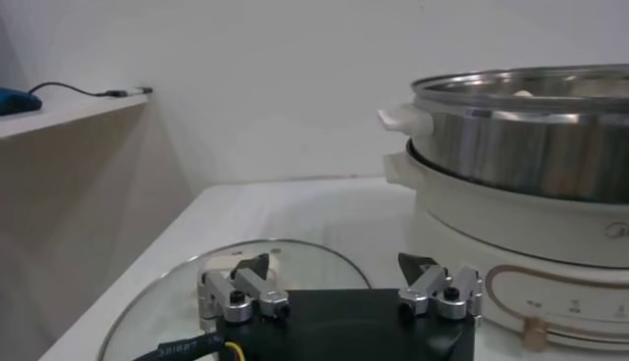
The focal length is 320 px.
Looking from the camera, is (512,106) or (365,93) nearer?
(512,106)

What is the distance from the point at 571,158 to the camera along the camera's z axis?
22.1 cm

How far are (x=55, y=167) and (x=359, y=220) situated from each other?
27.55 inches

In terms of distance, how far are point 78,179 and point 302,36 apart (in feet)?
1.968

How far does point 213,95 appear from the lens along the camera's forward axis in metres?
0.656

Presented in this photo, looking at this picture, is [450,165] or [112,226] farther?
[112,226]

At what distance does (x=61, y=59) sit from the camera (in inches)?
25.39

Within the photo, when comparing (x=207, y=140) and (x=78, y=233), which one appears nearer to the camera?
(x=207, y=140)

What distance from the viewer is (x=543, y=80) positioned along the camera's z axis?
0.420m

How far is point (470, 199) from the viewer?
28.4 cm

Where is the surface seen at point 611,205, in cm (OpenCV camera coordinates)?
(20.1, 1.5, 21.9)

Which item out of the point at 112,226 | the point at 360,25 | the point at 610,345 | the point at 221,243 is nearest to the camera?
the point at 610,345

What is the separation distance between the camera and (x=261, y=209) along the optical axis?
0.594m

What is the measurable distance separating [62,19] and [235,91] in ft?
1.162

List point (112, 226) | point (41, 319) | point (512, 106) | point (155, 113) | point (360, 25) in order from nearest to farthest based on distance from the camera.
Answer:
1. point (512, 106)
2. point (360, 25)
3. point (155, 113)
4. point (112, 226)
5. point (41, 319)

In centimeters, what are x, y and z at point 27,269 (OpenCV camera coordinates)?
(-76.2, 22.5, 83.8)

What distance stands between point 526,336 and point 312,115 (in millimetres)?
509

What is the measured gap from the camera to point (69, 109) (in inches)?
19.18

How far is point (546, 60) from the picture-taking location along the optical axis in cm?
59.7

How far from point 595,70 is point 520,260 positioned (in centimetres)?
29.7

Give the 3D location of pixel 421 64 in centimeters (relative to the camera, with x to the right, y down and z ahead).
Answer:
(19.7, -22.7, 61.3)

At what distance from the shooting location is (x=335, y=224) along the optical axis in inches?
20.69

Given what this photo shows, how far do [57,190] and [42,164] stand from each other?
67 millimetres
